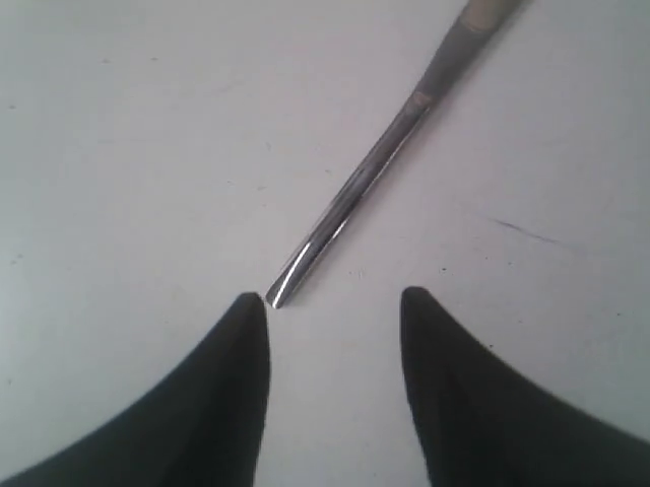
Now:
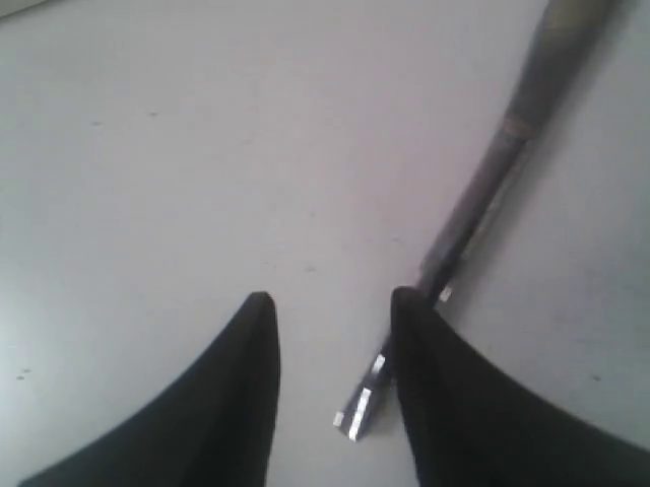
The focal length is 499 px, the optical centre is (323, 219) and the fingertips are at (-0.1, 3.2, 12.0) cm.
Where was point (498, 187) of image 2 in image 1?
[399, 142]
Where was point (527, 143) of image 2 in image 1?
[427, 109]
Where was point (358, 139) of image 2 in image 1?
[303, 97]
